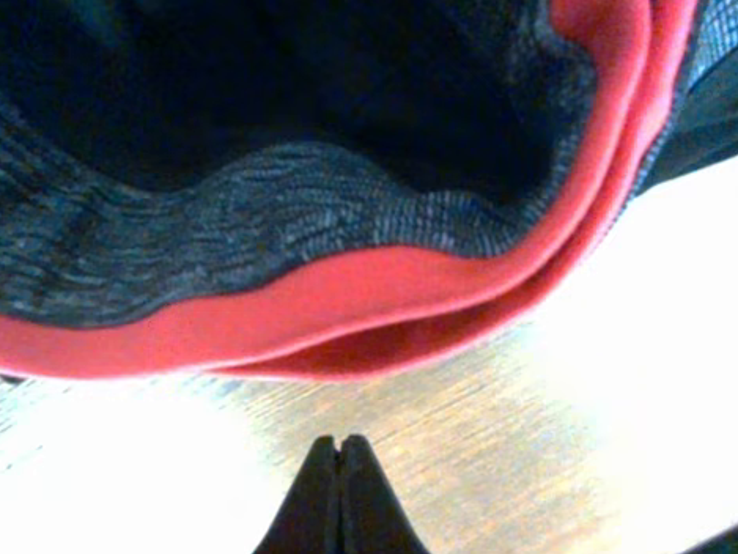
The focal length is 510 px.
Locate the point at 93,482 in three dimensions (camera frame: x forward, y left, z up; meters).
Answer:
(0.189, 0.105, -0.079)

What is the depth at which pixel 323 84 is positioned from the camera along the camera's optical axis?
14.2 centimetres

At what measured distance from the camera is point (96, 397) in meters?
0.171

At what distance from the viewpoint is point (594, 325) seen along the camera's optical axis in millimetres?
223

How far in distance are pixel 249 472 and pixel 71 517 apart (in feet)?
0.231

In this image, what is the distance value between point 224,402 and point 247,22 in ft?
0.420

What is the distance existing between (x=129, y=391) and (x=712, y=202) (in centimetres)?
23.3

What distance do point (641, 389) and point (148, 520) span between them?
0.234 metres

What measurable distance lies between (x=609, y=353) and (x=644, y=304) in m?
0.027

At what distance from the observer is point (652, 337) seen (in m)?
0.237

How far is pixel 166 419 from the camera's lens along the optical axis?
0.184 meters

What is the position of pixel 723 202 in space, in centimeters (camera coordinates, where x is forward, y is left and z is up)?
(20.9, -14.1, 3.0)

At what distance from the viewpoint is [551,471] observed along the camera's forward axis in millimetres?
267

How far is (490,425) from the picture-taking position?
0.236 meters

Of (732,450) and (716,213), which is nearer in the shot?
(716,213)

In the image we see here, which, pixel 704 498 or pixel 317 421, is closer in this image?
pixel 317 421

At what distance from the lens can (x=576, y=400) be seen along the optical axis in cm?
24.4

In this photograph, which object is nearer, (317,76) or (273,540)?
(273,540)

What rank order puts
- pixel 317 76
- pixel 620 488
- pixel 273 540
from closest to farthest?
1. pixel 273 540
2. pixel 317 76
3. pixel 620 488

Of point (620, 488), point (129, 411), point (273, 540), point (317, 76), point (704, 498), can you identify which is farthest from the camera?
point (704, 498)

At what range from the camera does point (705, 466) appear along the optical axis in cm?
30.7

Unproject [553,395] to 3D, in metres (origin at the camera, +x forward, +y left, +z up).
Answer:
(0.238, -0.084, -0.055)

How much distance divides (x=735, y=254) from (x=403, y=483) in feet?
0.585
